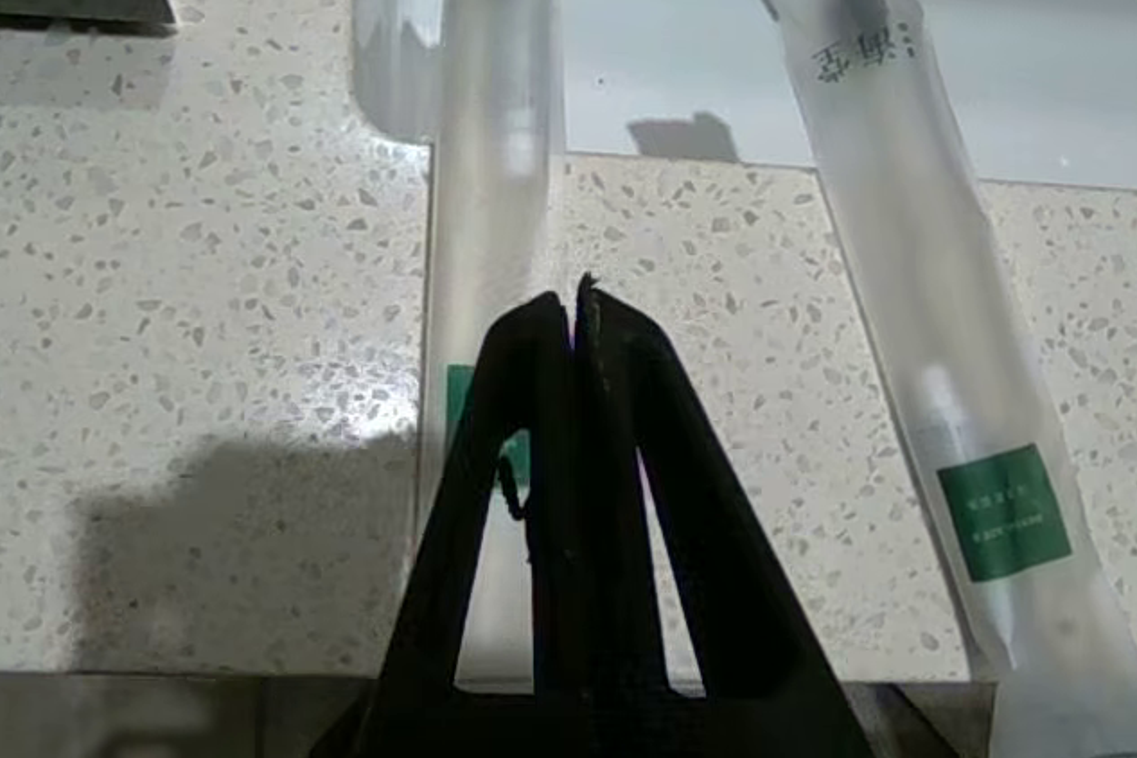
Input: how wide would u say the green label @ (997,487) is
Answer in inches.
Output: 1.0 inches.
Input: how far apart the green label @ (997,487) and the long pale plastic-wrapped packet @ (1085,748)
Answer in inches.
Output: 2.6 inches.
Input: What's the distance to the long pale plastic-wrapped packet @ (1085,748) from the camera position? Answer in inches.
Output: 10.9 inches.
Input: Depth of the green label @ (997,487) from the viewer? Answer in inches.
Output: 11.0 inches.
